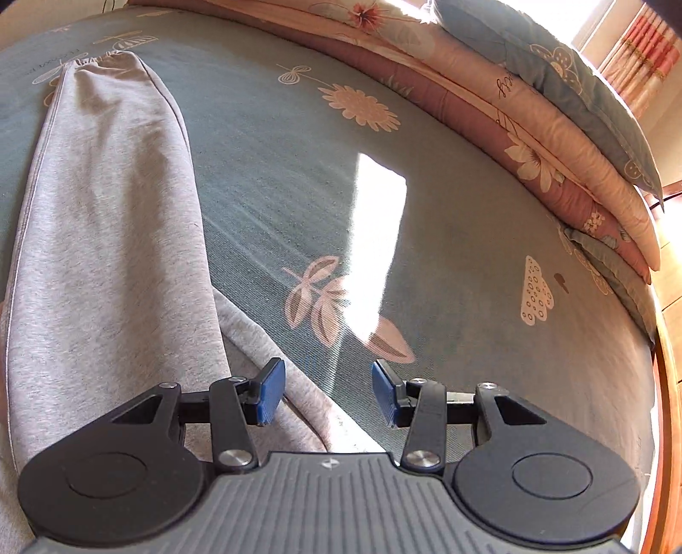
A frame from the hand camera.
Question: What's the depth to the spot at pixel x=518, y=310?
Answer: 31.5 centimetres

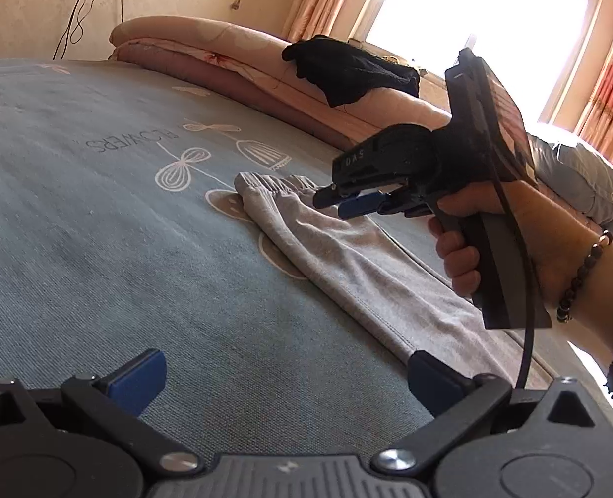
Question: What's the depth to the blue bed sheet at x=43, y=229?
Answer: 20.0 centimetres

